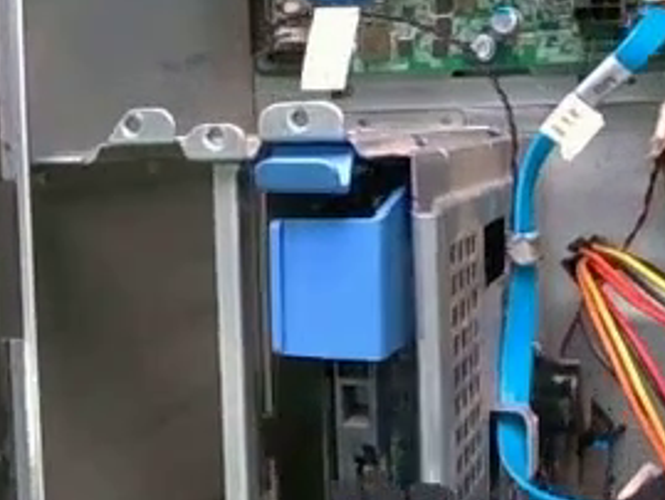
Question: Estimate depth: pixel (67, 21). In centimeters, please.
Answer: 24.6 cm

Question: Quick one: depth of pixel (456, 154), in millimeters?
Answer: 216 mm

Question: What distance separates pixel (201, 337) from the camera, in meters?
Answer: 0.314 m

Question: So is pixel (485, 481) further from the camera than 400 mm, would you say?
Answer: No

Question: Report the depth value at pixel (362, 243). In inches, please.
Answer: 7.1 in

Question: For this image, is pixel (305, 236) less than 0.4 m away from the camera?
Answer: Yes

